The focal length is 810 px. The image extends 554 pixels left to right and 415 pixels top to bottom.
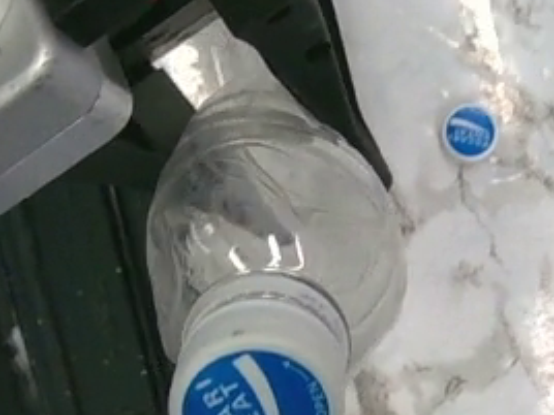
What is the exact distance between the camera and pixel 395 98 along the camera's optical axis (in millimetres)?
428

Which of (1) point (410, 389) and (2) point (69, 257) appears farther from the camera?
(2) point (69, 257)

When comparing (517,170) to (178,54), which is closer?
(517,170)

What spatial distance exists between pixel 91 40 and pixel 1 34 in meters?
0.01

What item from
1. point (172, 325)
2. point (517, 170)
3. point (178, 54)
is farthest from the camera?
point (178, 54)

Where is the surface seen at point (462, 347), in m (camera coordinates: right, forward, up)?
(0.098, 0.422, -0.075)

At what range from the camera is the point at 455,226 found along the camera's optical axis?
0.42 m

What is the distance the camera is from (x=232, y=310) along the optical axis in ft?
0.47

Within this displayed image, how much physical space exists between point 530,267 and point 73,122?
312 millimetres

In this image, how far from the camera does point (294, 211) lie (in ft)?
0.58

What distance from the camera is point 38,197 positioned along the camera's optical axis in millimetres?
460

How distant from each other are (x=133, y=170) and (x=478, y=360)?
9.67 inches

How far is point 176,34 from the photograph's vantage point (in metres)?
0.26

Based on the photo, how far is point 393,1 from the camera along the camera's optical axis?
1.404 ft

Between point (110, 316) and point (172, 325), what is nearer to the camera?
point (172, 325)

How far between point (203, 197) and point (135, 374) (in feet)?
0.95

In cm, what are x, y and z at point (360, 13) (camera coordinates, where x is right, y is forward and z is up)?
(4.4, 43.1, 9.9)

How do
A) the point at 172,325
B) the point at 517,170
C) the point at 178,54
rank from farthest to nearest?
the point at 178,54 → the point at 517,170 → the point at 172,325

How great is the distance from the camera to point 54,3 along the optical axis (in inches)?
5.95

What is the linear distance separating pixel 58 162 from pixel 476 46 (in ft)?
0.99

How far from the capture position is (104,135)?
16.4 cm

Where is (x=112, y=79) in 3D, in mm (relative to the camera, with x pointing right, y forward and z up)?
(-29, 162, 23)

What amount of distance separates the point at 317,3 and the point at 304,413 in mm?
119
